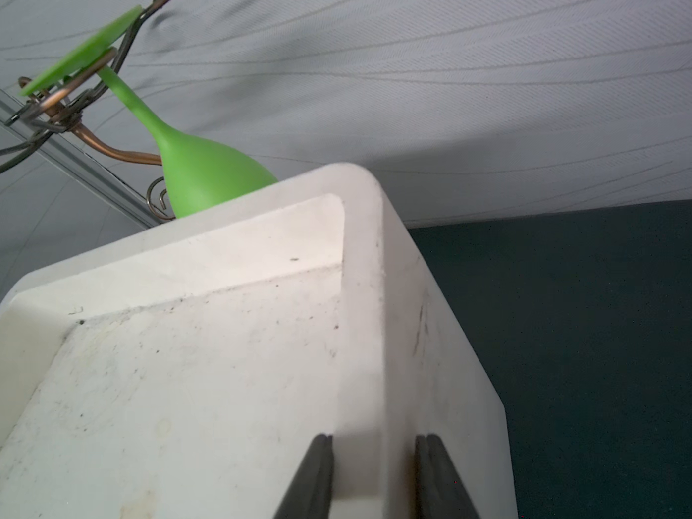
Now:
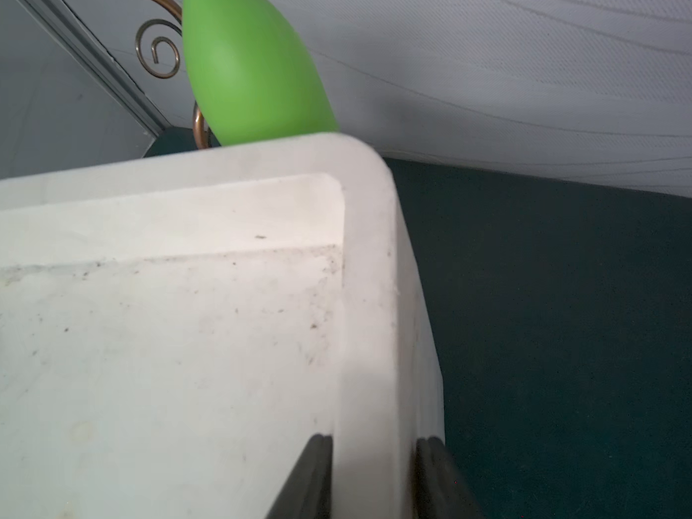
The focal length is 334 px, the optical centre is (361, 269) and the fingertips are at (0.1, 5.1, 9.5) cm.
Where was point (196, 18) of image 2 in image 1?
[173, 173]
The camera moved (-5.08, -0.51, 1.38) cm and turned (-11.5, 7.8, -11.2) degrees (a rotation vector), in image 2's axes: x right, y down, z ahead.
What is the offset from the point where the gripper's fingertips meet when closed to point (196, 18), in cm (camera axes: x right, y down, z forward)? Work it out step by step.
Same point in image 1: (173, 173)
Lens distortion: small
Corrected for the turn = (173, 173) rotated by (11.5, -7.8, 11.2) degrees = (119, 33)
Shift in x = 119 - 196 = -77 px
Pixels from centre = 119 - 361 = -242 px
Depth = (focal length * move right - pixels from centre * move ahead) / shift = (334 * (-5.08) - (-242) * 1.38) / (-77) = (-1696.72 - (-333.96)) / (-77) = -1362.76 / (-77) = 17.7 cm
Right of the camera ~ -8.8 cm
Down from the camera ~ -12.4 cm
From the fingertips = (right, down, depth) - fingertips = (-8.8, -12.4, 17.7) - (0.1, 5.1, 9.5) = (-8.9, -17.5, 8.2) cm
Between the fingers? no
